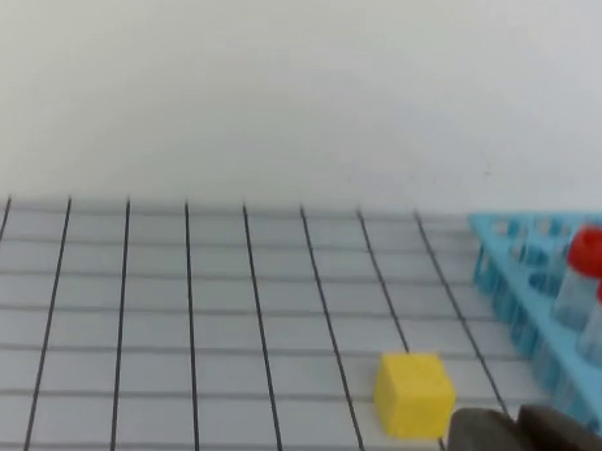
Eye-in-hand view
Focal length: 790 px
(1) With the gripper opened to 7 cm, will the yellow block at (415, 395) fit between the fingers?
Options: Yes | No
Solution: Yes
